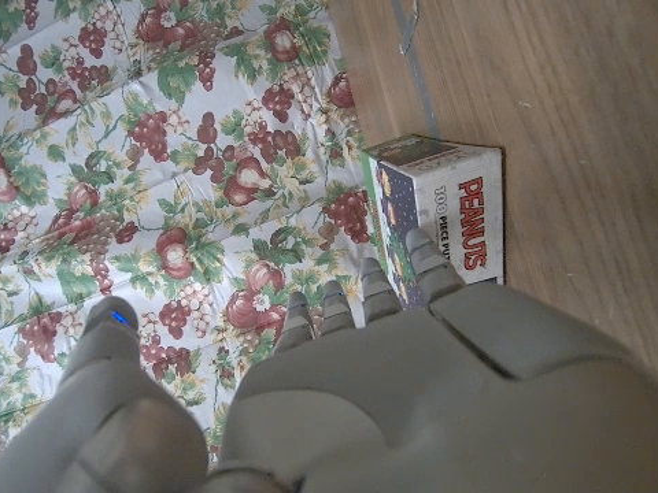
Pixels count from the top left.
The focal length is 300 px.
- sensor-to-spot at pixel (577, 39) distance: 135 millimetres.
- sensor-to-spot at pixel (376, 47) distance: 378 millimetres.
- sensor-to-spot at pixel (536, 258) distance: 195 millimetres.
